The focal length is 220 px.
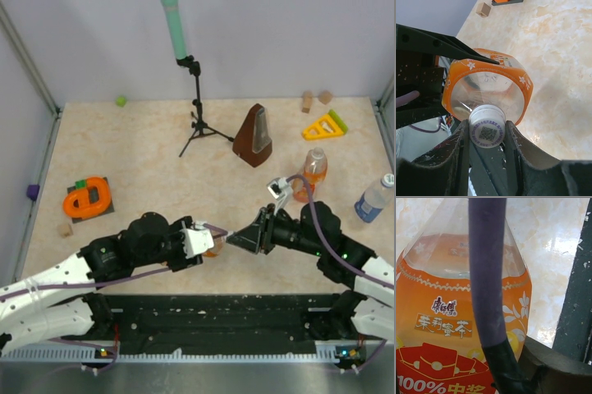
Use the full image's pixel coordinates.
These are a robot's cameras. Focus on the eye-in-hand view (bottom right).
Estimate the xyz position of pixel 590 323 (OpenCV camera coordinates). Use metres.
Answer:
(0.110, 0.032, 0.275)

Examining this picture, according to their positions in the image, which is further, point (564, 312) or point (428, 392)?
point (564, 312)

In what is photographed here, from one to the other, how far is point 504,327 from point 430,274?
0.036m

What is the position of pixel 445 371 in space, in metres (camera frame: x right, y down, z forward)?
(-0.020, 0.031, 0.089)

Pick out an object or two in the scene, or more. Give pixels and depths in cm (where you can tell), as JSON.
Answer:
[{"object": "cable", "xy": [487, 264]}, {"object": "gripped bottle", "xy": [450, 325], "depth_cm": 8.2}]

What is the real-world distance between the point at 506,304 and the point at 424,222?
0.920 feet

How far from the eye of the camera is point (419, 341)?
0.273 ft

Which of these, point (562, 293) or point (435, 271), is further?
point (562, 293)

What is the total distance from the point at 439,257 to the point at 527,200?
9.63 inches

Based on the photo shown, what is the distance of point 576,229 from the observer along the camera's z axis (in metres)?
0.284

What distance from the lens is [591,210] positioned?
290mm

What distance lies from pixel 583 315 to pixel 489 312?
223 millimetres

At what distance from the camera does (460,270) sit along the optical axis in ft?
0.275

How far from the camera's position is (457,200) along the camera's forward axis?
3.68 inches

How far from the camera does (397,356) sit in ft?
0.290

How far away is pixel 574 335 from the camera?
27.7 cm

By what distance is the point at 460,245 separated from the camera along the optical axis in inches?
3.42

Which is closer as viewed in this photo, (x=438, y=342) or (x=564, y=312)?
(x=438, y=342)
